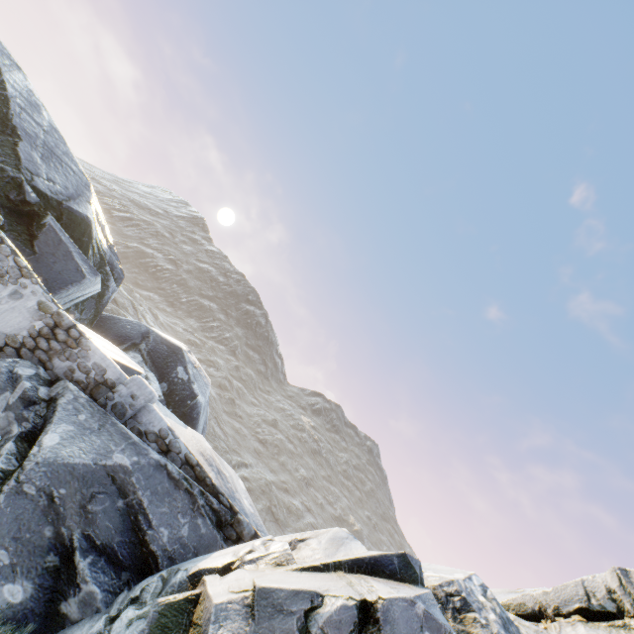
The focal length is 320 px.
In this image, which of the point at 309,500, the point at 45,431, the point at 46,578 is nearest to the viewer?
the point at 46,578

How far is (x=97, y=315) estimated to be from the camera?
15867 millimetres

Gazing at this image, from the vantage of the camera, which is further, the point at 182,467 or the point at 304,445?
the point at 304,445

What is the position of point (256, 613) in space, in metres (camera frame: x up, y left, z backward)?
(-3.50, 0.72, -3.73)

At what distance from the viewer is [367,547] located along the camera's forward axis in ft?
182

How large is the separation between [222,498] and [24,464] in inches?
145

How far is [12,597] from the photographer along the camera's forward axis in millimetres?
4441

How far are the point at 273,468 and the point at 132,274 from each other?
51.8m

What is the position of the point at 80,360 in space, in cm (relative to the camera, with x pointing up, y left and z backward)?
(-100, 546, -733)

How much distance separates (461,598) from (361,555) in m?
1.66

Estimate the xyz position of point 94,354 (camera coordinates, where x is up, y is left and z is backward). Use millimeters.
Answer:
(-873, 5226, -7449)

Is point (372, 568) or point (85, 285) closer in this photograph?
point (372, 568)

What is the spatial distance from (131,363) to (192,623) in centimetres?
1017

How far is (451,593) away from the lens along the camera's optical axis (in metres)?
5.05

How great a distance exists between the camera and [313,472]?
6228 cm

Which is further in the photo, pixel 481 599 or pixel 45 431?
pixel 45 431

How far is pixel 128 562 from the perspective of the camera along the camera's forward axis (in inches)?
216

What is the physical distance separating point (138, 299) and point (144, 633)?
179 ft

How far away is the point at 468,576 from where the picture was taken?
18.5ft

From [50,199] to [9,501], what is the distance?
10799 millimetres

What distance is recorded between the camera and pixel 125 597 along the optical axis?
4.88m

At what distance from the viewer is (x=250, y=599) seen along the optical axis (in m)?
3.92

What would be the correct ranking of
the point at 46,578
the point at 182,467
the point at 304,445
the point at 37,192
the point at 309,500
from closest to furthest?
the point at 46,578 → the point at 182,467 → the point at 37,192 → the point at 309,500 → the point at 304,445
